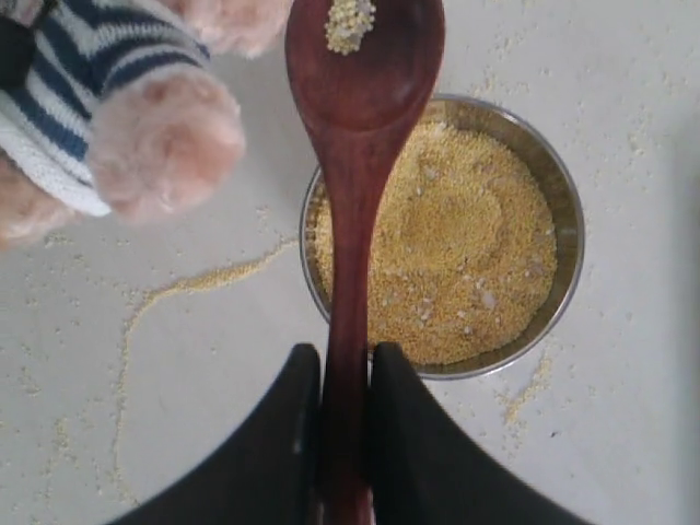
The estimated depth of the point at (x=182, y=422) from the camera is 12.8 in.
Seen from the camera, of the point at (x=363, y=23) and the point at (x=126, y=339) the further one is the point at (x=126, y=339).
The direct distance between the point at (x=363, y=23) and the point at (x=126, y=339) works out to 11.1 in.
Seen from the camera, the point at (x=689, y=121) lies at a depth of 12.7 in.
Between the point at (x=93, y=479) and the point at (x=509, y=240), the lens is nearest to the point at (x=509, y=240).
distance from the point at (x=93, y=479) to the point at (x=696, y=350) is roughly 14.2 in
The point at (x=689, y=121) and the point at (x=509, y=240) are 5.7 in apart.
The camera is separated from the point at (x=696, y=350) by 12.2 in.
